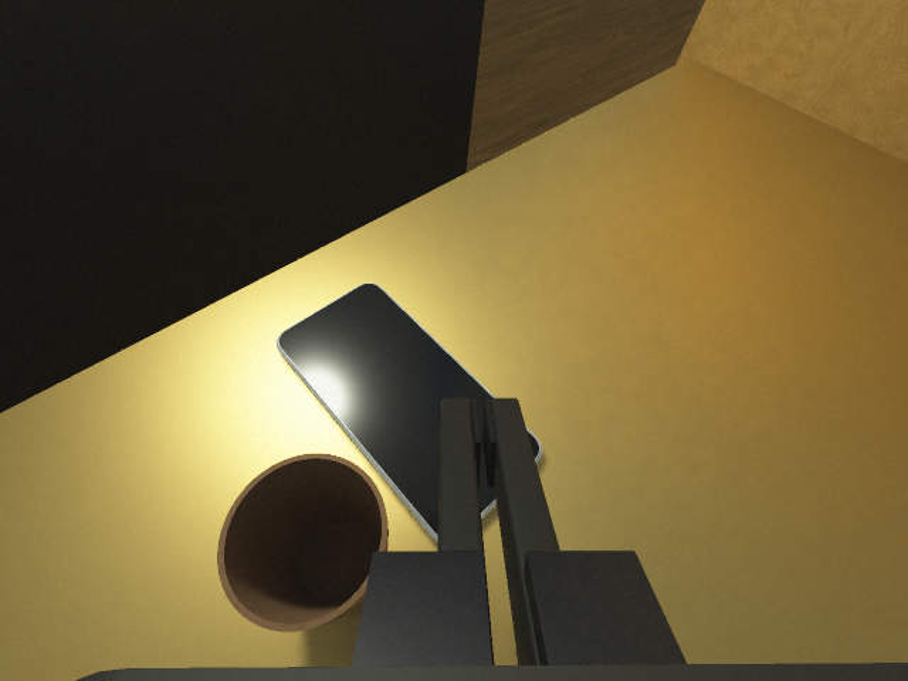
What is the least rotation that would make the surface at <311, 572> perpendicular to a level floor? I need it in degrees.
90
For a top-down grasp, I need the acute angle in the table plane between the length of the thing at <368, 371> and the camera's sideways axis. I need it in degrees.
47
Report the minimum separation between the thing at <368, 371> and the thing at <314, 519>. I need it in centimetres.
2
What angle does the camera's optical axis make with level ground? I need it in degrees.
57
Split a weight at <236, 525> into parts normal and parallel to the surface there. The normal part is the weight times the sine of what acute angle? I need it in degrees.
3
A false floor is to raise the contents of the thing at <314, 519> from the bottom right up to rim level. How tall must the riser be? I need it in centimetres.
7
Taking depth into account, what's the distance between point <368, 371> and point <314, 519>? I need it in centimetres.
8
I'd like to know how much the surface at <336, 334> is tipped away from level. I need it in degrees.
0
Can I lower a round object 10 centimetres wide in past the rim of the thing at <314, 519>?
nope
